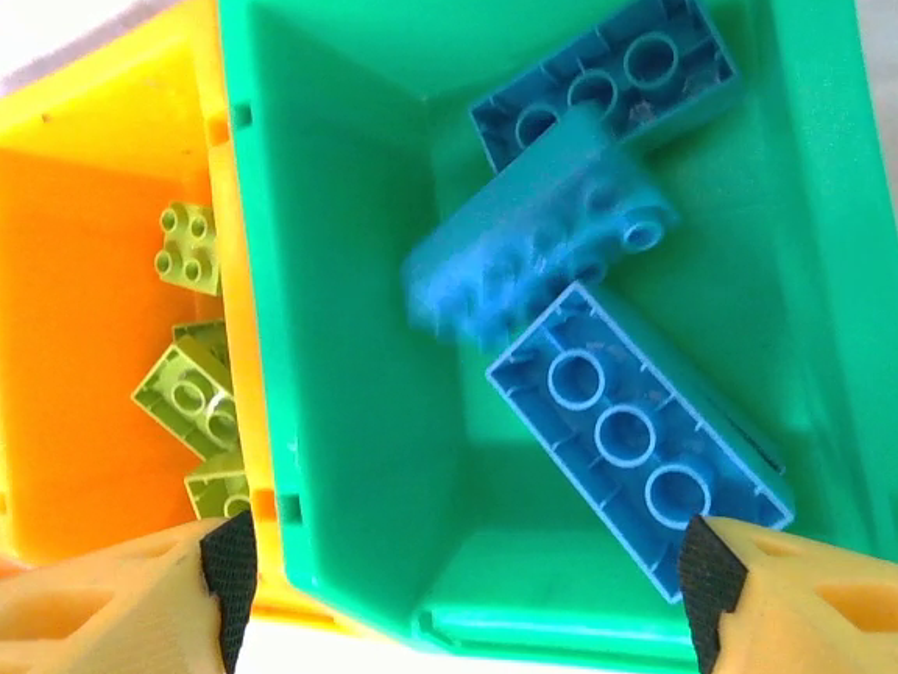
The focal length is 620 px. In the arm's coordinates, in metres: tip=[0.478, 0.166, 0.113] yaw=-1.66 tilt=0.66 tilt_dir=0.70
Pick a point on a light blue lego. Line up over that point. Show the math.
Light blue lego: pixel (574, 205)
Going straight down, the gripper lands at: (571, 474)
Offset right in the picture ≈ -0.001 m
Offset up in the picture ≈ 0.061 m
Picture right, in the arm's axes = (cos(yaw), sin(yaw)) = (cos(-1.66), sin(-1.66)) = (-0.089, -0.996)
Picture up, in the arm's axes = (-sin(yaw), cos(yaw)) = (0.996, -0.089)
Move = offset right · picture right + offset up · picture up = -0.001 · (-0.089, -0.996) + 0.061 · (0.996, -0.089) = (0.061, -0.004) m
New position = tip + move = (0.478, 0.166) + (0.061, -0.004) = (0.539, 0.162) m
Distance to move = √(0.061² + (-0.004)²) = 0.061 m
Lined up to begin with (within 0.02 m)? 0.061 ≥ 0.02, so no
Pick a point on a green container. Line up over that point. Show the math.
Green container: pixel (432, 521)
Going straight down, the gripper lands at: (571, 474)
Offset right in the picture ≈ -0.046 m
Offset up in the picture ≈ -0.023 m
Picture right, in the arm's axes = (cos(yaw), sin(yaw)) = (cos(-1.66), sin(-1.66)) = (-0.089, -0.996)
Picture up, in the arm's axes = (-sin(yaw), cos(yaw)) = (0.996, -0.089)
Move = offset right · picture right + offset up · picture up = -0.046 · (-0.089, -0.996) + (-0.023) · (0.996, -0.089) = (-0.019, 0.048) m
New position = tip + move = (0.478, 0.166) + (-0.019, 0.048) = (0.459, 0.214) m
Distance to move = √((-0.019)² + 0.048²) = 0.052 m
Lined up to begin with (within 0.02 m)? 0.052 ≥ 0.02, so no
